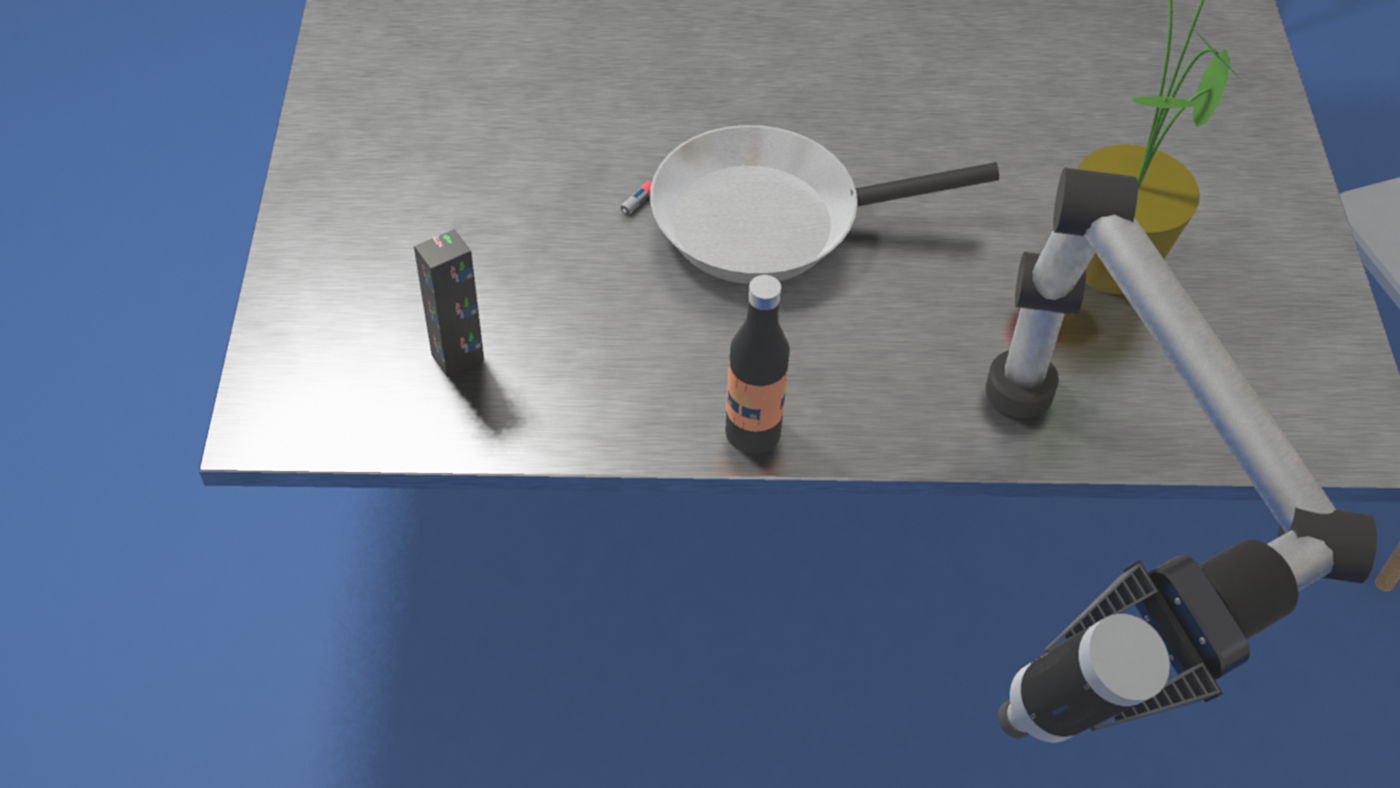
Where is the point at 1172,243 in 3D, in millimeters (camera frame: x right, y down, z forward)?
(524, -167, 1846)

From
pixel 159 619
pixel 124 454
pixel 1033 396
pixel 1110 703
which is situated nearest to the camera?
pixel 1110 703

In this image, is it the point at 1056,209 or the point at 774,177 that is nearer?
the point at 1056,209

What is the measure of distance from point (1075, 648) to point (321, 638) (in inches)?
61.26

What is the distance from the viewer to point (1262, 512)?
2.650 metres

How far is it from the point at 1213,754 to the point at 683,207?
1135 millimetres

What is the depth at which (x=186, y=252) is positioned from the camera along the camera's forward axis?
2.936 m

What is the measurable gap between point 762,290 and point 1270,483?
501 millimetres

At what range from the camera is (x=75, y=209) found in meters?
2.993

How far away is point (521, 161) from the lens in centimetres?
202.0

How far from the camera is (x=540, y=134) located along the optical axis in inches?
80.69

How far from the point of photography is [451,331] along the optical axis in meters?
1.759

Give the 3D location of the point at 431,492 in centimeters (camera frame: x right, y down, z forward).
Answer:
(-42.5, 15.6, 263.4)

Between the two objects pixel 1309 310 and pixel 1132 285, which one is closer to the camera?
pixel 1132 285

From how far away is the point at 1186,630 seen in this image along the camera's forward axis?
125.8cm

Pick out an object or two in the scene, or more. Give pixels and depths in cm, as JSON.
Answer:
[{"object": "battery", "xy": [636, 199], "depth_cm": 196.6}]

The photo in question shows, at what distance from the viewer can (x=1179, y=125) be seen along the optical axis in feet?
6.852

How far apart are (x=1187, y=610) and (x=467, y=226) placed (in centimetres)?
101.4
